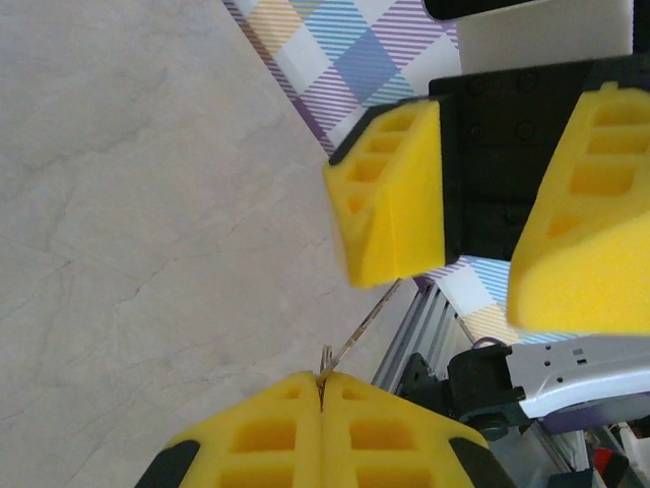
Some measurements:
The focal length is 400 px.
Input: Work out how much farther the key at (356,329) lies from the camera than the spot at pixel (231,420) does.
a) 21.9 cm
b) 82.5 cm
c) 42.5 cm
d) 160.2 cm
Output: c)
